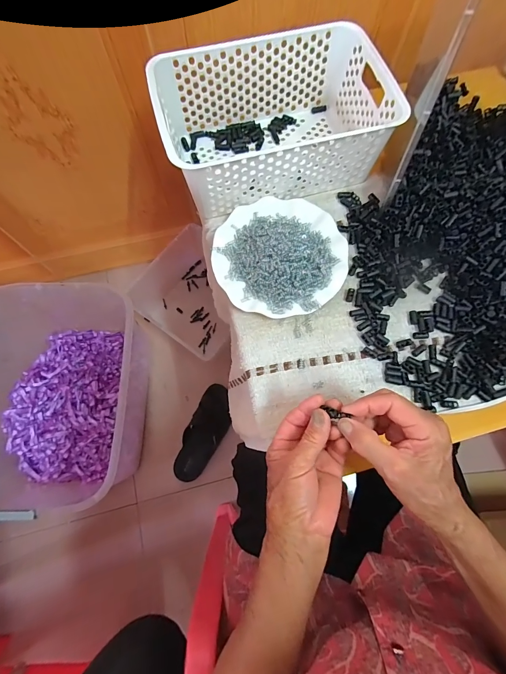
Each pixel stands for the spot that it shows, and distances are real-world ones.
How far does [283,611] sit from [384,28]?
84.6 cm

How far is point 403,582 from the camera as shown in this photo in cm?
36.1

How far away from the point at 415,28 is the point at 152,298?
2.735ft

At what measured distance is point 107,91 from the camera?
53.4 cm

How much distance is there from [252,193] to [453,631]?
55.1 centimetres

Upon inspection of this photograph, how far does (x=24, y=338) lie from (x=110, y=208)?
1.535 ft

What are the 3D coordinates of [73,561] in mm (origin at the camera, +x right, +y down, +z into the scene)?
(-451, 565, 796)

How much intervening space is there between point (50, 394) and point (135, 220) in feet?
1.62

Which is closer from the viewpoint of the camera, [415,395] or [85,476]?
[415,395]

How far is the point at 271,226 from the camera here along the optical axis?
0.44 metres

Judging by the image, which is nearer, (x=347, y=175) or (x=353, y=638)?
(x=353, y=638)

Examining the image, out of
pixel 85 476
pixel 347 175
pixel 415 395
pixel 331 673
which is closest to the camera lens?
pixel 331 673

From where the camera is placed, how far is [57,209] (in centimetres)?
73.5

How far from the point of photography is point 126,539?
0.79 m

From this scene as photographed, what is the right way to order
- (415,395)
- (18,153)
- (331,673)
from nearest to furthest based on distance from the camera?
(331,673), (415,395), (18,153)

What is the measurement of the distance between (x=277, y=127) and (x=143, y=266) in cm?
64.8

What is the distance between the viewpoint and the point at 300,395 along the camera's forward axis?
0.40 m

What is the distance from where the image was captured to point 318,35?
45.6 cm

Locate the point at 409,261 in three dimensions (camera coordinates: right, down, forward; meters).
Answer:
(0.217, -0.105, 0.438)

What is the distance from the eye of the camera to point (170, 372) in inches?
35.25

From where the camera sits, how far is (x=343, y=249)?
17.37 inches

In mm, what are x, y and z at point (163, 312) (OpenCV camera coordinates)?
(-267, -74, 948)

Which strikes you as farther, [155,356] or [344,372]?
[155,356]
